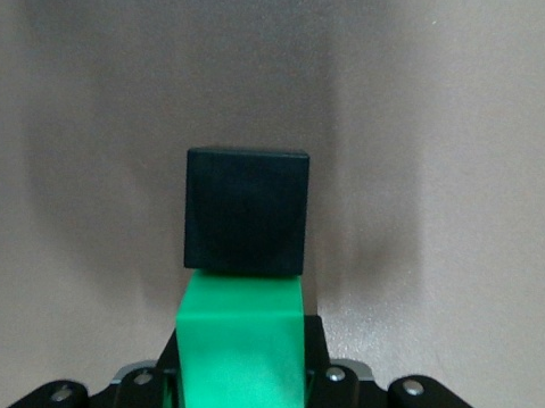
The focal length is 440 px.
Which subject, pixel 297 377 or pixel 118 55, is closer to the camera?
pixel 297 377

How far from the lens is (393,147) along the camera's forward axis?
158 mm

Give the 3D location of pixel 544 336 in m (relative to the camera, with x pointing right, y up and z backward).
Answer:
(0.103, -0.050, -0.167)

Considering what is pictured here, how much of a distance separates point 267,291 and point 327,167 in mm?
53

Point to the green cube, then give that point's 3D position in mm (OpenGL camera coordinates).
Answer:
(240, 351), at (-9, -40, -122)

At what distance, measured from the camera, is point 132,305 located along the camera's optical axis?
17.0 cm

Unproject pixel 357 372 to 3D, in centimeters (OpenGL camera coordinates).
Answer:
(2.6, -5.1, -13.5)

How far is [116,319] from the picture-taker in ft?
0.562

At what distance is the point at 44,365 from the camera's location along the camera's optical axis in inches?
6.90

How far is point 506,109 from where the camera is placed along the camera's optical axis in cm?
15.4

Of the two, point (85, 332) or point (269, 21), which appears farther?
point (85, 332)

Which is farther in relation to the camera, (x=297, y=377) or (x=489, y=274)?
(x=489, y=274)

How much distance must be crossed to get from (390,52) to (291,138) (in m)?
0.046

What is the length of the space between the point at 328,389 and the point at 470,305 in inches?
3.22

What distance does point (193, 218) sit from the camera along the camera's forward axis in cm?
13.5

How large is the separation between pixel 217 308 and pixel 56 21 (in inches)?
4.66

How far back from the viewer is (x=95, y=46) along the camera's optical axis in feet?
0.512

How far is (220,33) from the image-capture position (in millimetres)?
153

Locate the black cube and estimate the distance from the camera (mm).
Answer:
[247,209], 134 mm
